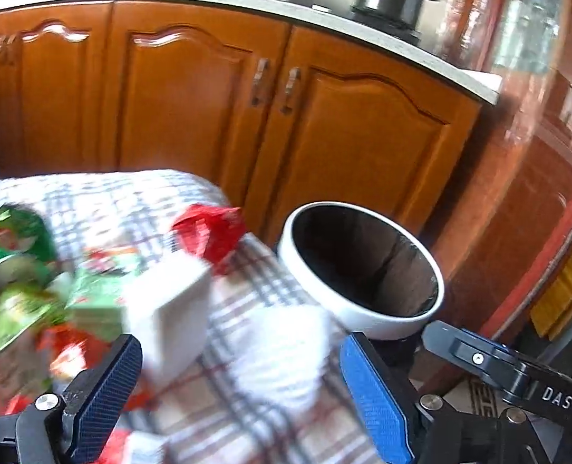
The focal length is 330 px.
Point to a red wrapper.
(210, 233)
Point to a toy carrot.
I don't see a toy carrot.
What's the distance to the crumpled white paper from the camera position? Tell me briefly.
Relative to the camera, the crumpled white paper sits at a depth of 178 millimetres.
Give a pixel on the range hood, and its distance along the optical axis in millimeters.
The camera can't see the range hood from here.
